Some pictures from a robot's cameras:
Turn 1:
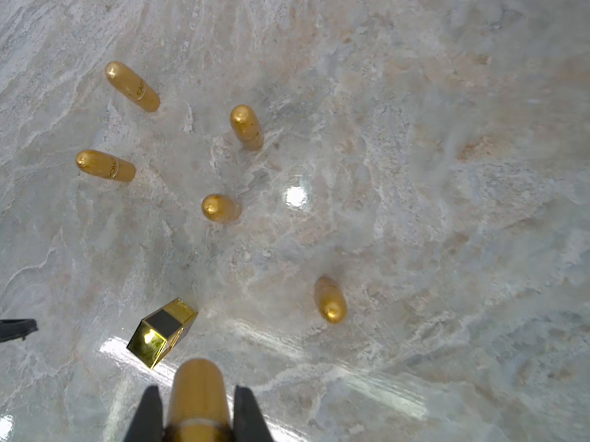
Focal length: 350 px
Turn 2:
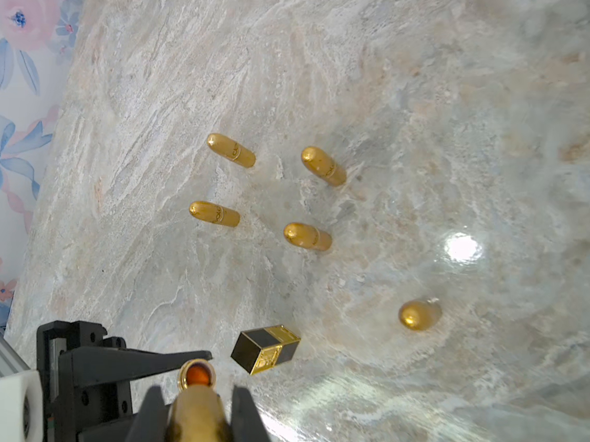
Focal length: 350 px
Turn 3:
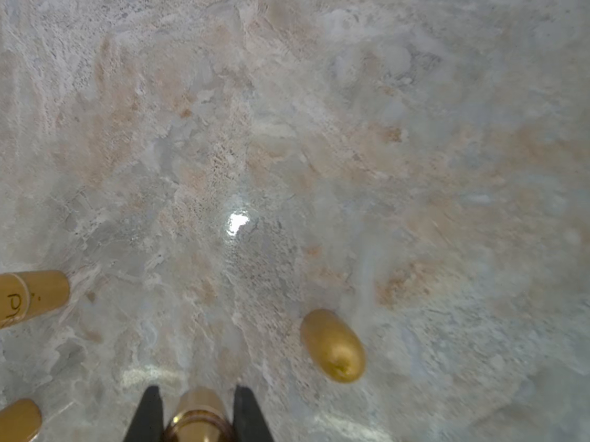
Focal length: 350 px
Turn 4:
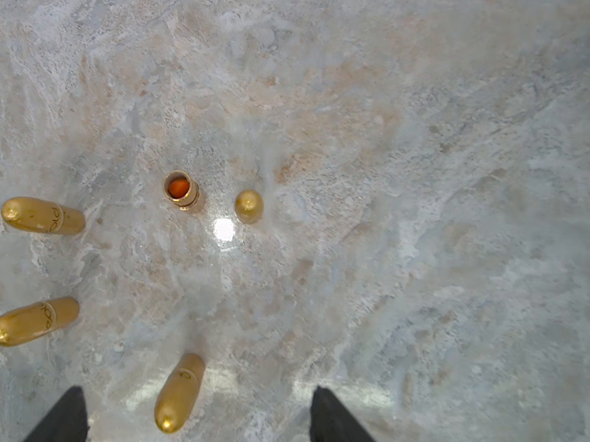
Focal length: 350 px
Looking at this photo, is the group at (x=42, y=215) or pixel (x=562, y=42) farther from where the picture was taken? Pixel (x=562, y=42) is further away.
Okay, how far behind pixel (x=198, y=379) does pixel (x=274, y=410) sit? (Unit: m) My estimate is 0.034 metres.
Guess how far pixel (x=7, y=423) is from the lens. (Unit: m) Maybe 0.210 metres.
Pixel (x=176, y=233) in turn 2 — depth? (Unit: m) Somewhere near 0.425 metres.
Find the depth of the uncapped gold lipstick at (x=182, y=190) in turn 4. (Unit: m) Around 0.184 metres.
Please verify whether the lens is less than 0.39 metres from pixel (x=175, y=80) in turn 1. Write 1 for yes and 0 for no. 1
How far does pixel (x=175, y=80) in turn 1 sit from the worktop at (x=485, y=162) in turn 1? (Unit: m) ~0.251 metres
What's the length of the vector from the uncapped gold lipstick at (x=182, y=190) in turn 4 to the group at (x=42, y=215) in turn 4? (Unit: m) About 0.084 metres, straight-line.
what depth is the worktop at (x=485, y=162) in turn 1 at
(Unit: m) I'd estimate 0.297 metres.
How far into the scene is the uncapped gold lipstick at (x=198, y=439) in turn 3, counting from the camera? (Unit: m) It's roughly 0.069 metres from the lens.
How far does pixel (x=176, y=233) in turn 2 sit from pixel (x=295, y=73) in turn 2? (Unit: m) Somewhere around 0.224 metres.
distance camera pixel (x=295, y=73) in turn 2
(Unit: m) About 0.387 metres from the camera.
